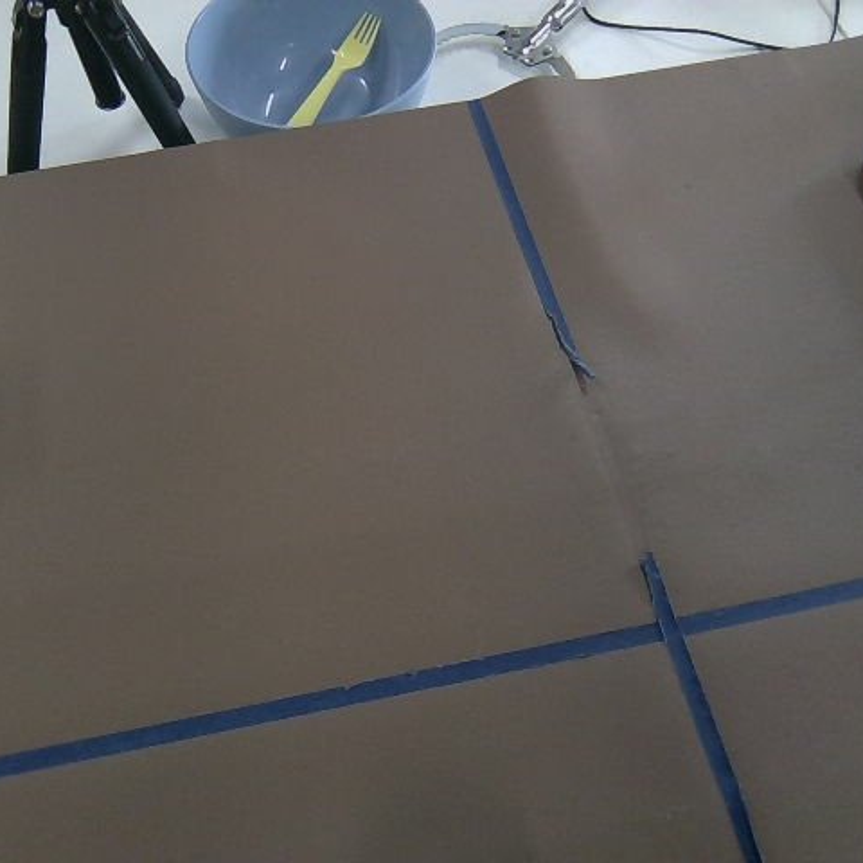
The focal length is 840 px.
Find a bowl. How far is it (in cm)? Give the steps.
Pixel: (259, 54)
Edge pixels: (187, 67), (428, 67)
Span in the image = 428 - 187 = 241 px
Actual span ≈ 18.7 cm
Depth = focal length · actual span / span in the image = 840 · 18.7 / 241 = 65.2 cm
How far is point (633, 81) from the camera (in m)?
0.610
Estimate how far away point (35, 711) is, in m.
0.415
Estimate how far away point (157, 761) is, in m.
0.403
